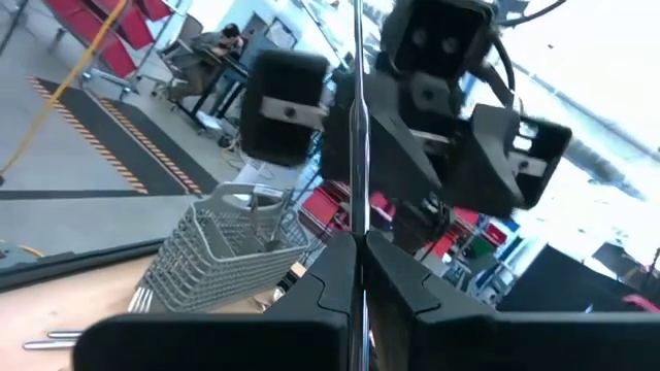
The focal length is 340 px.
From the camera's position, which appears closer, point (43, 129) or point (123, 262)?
point (123, 262)

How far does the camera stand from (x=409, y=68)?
0.197 meters

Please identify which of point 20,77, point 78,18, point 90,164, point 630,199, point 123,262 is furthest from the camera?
point 630,199

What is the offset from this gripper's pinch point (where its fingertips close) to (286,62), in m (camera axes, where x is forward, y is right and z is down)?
(0.061, -0.034, -0.084)

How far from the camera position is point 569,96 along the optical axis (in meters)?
3.746

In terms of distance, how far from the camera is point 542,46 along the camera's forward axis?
3.495 meters

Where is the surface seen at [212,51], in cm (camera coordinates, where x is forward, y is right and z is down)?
(448.9, -161.7, -186.5)

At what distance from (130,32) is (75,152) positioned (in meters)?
1.921

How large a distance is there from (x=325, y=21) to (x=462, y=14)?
5.267 m

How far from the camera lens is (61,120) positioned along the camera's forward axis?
261.1 cm

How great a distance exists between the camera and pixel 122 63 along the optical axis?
3700 millimetres

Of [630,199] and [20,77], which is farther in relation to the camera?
[630,199]

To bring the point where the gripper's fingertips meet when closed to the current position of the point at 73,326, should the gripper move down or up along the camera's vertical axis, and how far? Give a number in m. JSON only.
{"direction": "down", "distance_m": 0.143}

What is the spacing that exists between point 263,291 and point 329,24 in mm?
4954

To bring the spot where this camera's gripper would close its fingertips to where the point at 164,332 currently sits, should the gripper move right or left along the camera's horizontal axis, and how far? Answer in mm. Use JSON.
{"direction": "left", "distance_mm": 28}

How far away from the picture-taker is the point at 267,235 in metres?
0.660

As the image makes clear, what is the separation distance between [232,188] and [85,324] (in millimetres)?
252

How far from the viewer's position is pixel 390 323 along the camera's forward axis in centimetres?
7.4

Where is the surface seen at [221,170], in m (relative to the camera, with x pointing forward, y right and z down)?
(4.033, -1.346, -0.224)

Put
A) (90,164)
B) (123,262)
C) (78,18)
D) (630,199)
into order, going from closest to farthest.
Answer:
(123,262) → (90,164) → (78,18) → (630,199)

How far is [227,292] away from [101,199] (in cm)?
202.4

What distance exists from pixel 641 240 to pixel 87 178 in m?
5.856

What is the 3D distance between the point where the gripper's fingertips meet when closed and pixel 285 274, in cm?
68.8

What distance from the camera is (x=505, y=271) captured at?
14.327 feet

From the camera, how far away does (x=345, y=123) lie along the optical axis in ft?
0.557

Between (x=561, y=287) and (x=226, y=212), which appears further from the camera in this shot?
(x=561, y=287)

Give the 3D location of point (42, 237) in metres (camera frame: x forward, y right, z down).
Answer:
(1.576, -1.381, 0.231)
